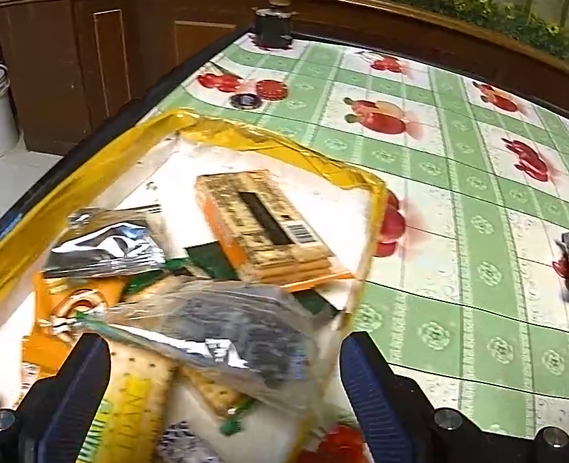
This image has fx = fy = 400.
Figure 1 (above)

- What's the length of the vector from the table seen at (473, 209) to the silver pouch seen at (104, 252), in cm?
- They're about 30.8cm apart.
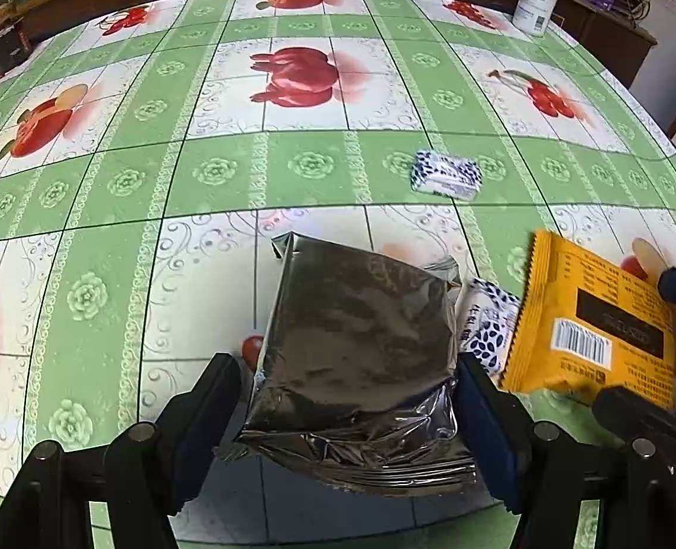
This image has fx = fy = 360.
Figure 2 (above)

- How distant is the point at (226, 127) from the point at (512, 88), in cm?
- It comes to 22.0cm.
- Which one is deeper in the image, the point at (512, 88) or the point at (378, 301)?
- The point at (512, 88) lies farther out.
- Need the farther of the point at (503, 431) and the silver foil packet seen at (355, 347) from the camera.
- The silver foil packet seen at (355, 347) is deeper.
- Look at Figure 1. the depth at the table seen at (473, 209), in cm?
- It's roughly 34.4cm from the lens.
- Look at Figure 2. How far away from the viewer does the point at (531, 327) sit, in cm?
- Estimated at 13.1cm.
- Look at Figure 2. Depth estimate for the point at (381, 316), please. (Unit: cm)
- That's 11.3cm.
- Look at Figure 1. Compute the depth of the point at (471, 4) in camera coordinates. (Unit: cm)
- It's roughly 107.8cm from the lens.
